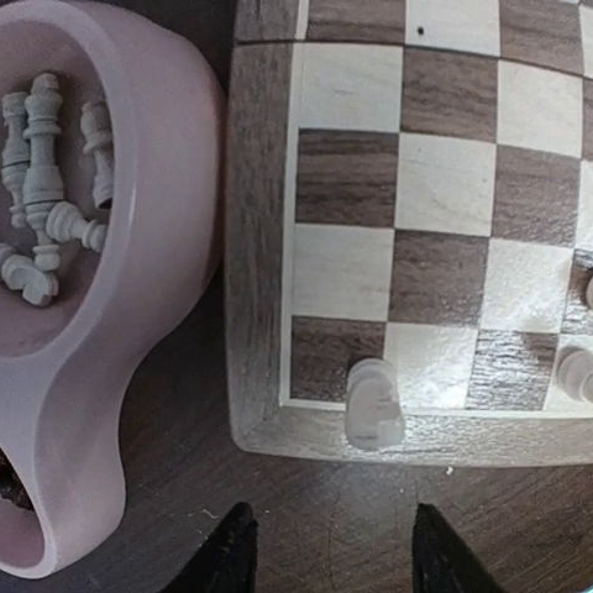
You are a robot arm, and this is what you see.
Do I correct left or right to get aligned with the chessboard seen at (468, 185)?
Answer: right
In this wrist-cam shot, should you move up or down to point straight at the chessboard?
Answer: up
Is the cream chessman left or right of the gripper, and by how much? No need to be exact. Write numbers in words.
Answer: one centimetre to the right
